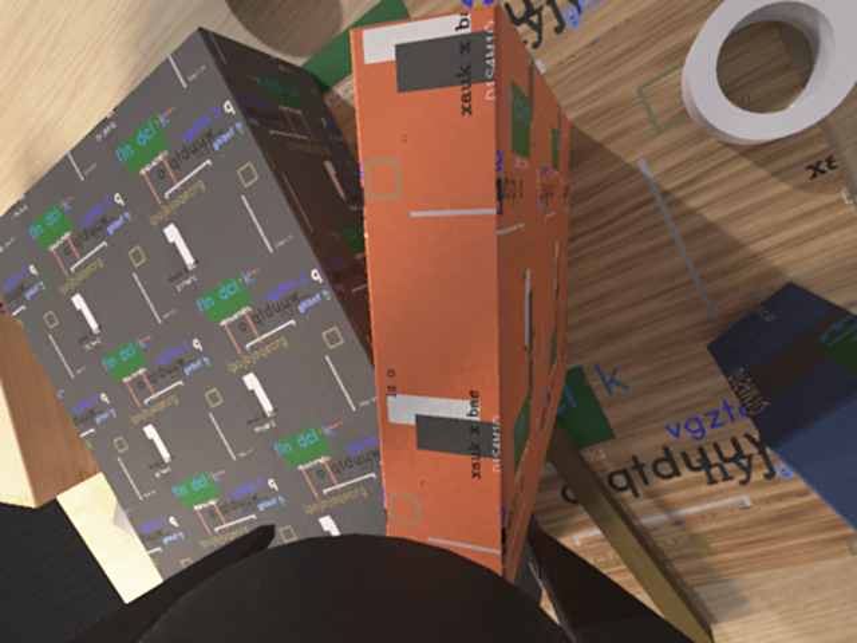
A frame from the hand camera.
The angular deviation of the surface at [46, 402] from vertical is 0 degrees.
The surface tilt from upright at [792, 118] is 90 degrees.
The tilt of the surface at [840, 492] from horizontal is 0 degrees.
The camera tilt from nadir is 24 degrees.
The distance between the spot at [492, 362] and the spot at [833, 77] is 15.5 centimetres.
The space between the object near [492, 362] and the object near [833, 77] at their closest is 4.0 centimetres.
